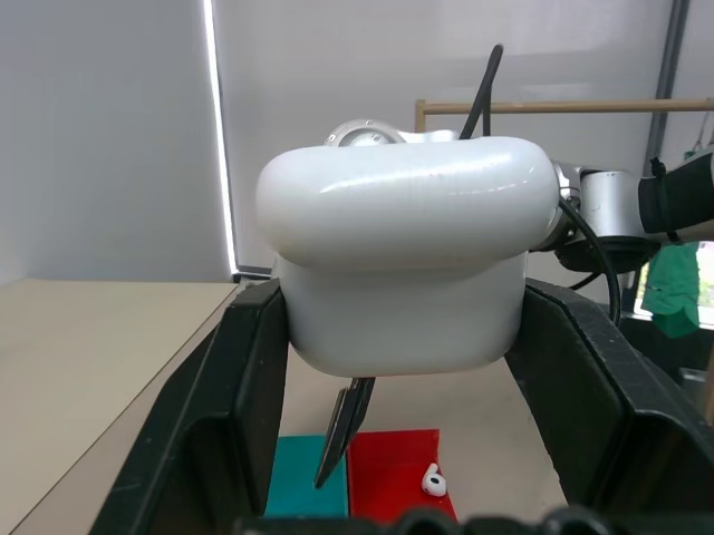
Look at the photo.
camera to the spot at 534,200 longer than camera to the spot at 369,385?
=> nope
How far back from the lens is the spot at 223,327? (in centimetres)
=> 7.5
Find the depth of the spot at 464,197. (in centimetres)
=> 7.1
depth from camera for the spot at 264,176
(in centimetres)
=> 7.7
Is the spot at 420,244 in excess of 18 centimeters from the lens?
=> nope
